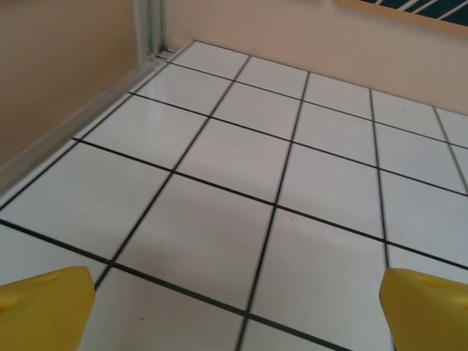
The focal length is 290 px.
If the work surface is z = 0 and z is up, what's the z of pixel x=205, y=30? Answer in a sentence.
Its height is 2.1 centimeters.

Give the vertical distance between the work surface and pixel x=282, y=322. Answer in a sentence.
It's 0.0 centimeters up.

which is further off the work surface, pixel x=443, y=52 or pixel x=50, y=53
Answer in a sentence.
It's pixel x=443, y=52.

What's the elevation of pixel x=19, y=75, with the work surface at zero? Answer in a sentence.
Its height is 3.4 centimeters.

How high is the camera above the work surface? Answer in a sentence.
It's 19.7 centimeters up.

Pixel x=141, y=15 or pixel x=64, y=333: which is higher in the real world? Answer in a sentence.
It's pixel x=64, y=333.

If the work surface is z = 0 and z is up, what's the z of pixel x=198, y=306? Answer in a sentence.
Its height is 0.0 centimeters.

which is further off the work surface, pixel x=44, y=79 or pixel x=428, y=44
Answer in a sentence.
It's pixel x=428, y=44.

